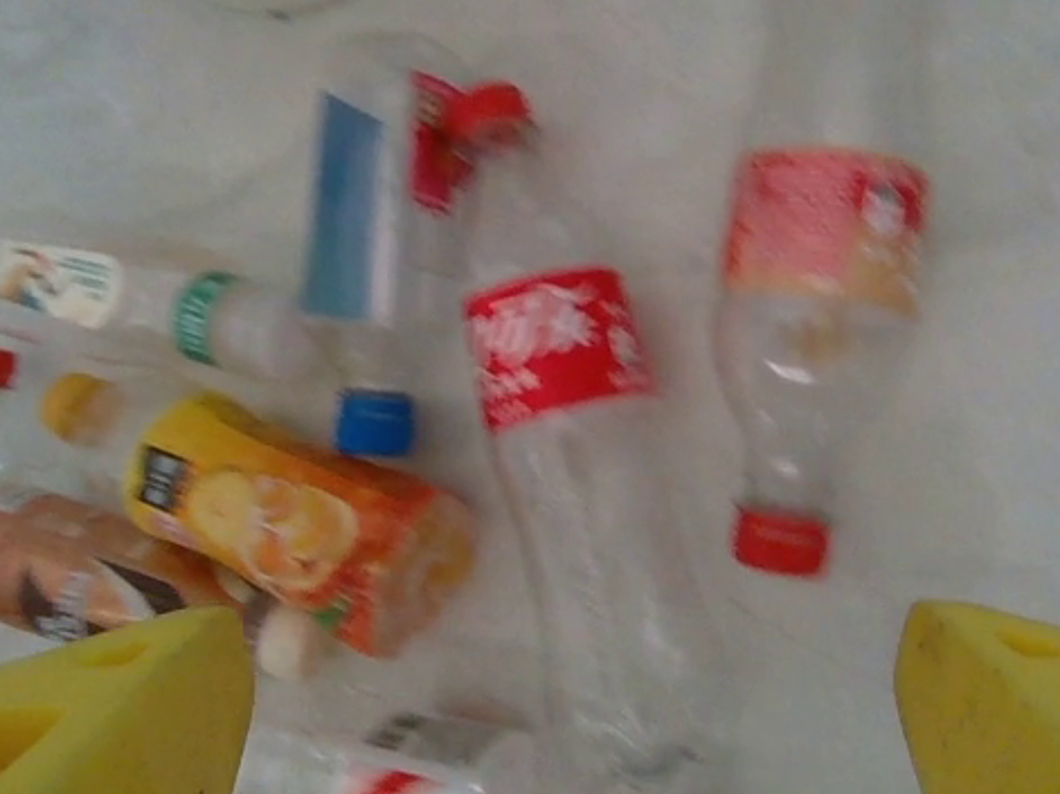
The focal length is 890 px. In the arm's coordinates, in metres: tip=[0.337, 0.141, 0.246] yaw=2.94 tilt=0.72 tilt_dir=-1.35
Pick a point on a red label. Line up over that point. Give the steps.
Red label: at (554, 336)
Spot straight below the gripper: (780, 540)
Gap right in the image ≈ -0.065 m
Gap up in the image ≈ 0.064 m
Image right, in the arm's axes = (cos(yaw), sin(yaw)) = (cos(2.94), sin(2.94)) = (-0.980, 0.200)
Image up, in the arm's axes = (-sin(yaw), cos(yaw)) = (-0.200, -0.980)
Move = gap right × image right + gap up × image up = -0.065 × (-0.980, 0.200) + 0.064 × (-0.200, -0.980) = (0.051, -0.076) m
New position = tip + move = (0.337, 0.141) + (0.051, -0.076) = (0.388, 0.065) m
Distance to move = √(0.051² + (-0.076)²) = 0.092 m
Lined up before the move (within 0.02 m)? 0.092 ≥ 0.02, so no
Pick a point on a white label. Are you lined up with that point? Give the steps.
White label: at (64, 282)
Spot straight below the gripper: (780, 540)
Gap right in the image ≈ -0.289 m
Gap up in the image ≈ 0.103 m
Image right, in the arm's axes = (cos(yaw), sin(yaw)) = (cos(2.94), sin(2.94)) = (-0.980, 0.200)
Image up, in the arm's axes = (-sin(yaw), cos(yaw)) = (-0.200, -0.980)
Move = gap right × image right + gap up × image up = -0.289 × (-0.980, 0.200) + 0.103 × (-0.200, -0.980) = (0.263, -0.159) m
New position = tip + move = (0.337, 0.141) + (0.263, -0.159) = (0.600, -0.018) m
Distance to move = √(0.263² + (-0.159)²) = 0.307 m
Lined up (within 0.02 m)? 0.307 ≥ 0.02, so no
